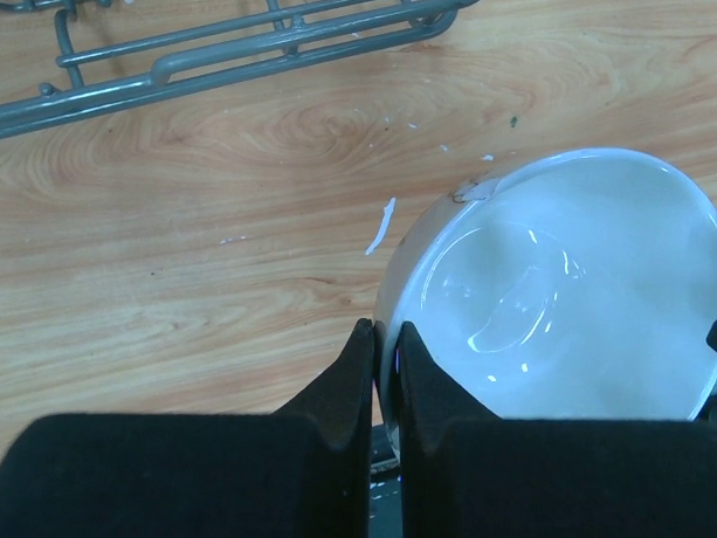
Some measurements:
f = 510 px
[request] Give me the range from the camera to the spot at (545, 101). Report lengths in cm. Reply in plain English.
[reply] The spot at (545, 101) sits 28.0cm from the camera.
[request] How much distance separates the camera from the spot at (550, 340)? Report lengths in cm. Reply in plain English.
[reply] The estimated depth of the spot at (550, 340) from the camera is 18.4cm.
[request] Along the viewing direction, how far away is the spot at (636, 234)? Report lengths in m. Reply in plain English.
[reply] From the viewpoint of this photo, the spot at (636, 234) is 0.160m away.
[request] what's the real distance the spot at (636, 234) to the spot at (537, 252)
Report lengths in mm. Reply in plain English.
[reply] distance from the spot at (636, 234) to the spot at (537, 252) is roughly 33mm
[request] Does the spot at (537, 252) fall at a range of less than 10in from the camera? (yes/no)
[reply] Yes
